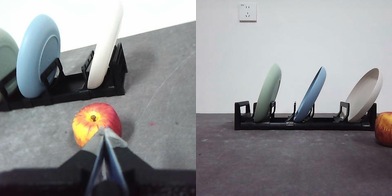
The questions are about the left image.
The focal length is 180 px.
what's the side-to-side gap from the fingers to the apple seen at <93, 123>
0.014 metres to the left.

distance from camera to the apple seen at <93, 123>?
0.249 metres.

